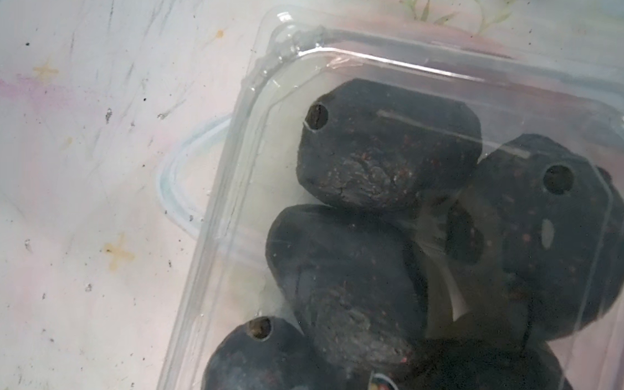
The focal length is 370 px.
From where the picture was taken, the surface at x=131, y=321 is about 0.25 metres away.
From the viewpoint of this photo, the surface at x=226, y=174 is 0.24 metres away.
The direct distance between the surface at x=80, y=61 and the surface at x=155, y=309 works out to 0.17 metres.
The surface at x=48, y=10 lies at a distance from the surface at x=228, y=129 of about 0.18 metres.
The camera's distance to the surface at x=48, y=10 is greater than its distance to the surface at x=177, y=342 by 0.06 metres.
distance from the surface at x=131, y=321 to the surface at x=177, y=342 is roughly 0.04 metres
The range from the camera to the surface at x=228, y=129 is 0.24 metres.
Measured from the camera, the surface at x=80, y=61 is 0.28 metres away.
